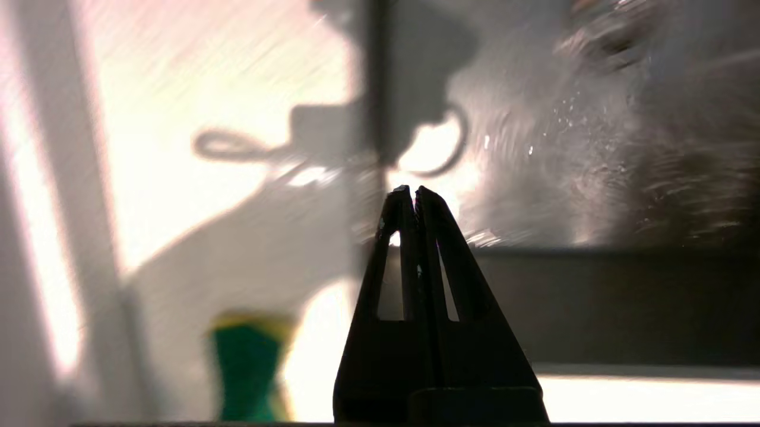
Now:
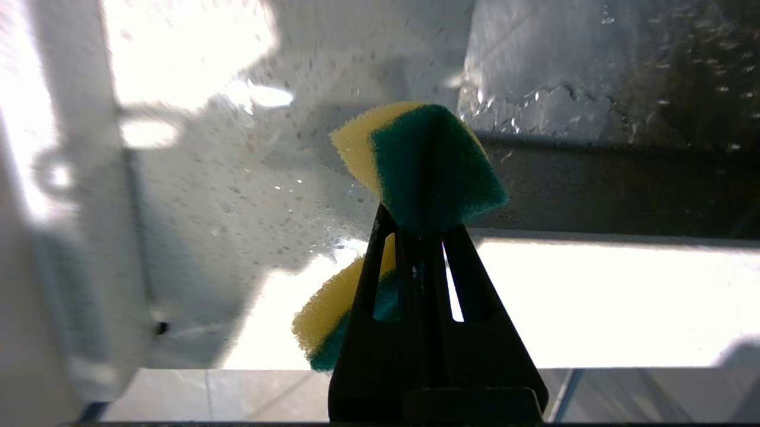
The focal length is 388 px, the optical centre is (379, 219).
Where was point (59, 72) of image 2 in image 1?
[96, 280]
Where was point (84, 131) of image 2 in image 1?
[111, 310]
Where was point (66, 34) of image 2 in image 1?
[102, 255]
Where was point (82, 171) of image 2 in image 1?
[108, 336]
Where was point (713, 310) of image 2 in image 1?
out of view
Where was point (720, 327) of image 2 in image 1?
out of view
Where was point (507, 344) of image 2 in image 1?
on the gripper
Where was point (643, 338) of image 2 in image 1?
out of view
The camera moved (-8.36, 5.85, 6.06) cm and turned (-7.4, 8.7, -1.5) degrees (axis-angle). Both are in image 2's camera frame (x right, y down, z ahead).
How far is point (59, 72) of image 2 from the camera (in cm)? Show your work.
In image 1: (96, 280)
Lens distortion: small
Without the rotation = (96, 280) rotated by (7.4, -8.7, 1.5) degrees = (-3, 225)
Disparity in y = 225 - 72 = 153 px
Pixels from centre = 225 - 219 = 6 px
Depth = (focal length * move down - pixels from centre * move ahead) / disparity = (388 * 5.85 - 6 * 6.06) / 153 = (2269.8 - 36.36) / 153 = 2233.44 / 153 = 14.6 cm
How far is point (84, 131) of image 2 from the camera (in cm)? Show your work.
In image 1: (111, 310)
Lens distortion: small
Without the rotation = (111, 310) rotated by (7.4, -8.7, 1.5) degrees = (19, 258)
Disparity in y = 258 - 131 = 127 px
Pixels from centre = 258 - 219 = 39 px
Depth = (focal length * move down - pixels from centre * move ahead) / disparity = (388 * 5.85 - 39 * 6.06) / 127 = (2269.8 - 236.34) / 127 = 2033.46 / 127 = 16.0 cm
